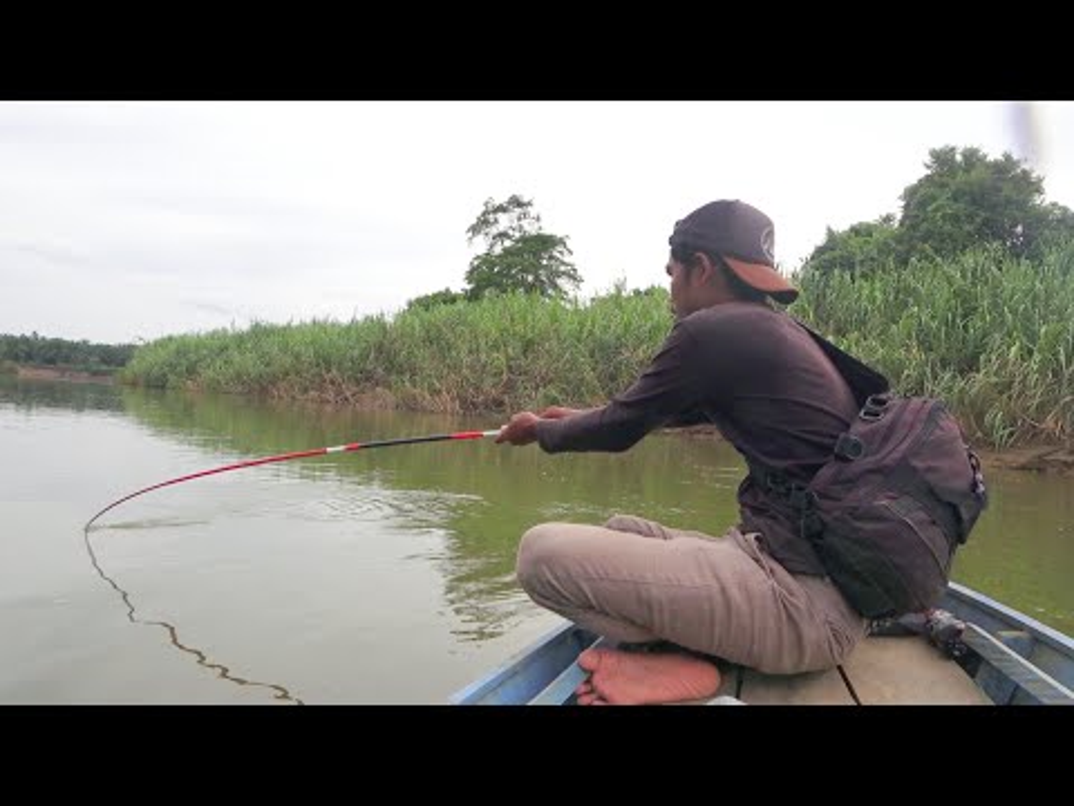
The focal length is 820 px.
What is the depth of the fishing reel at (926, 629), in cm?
219.6
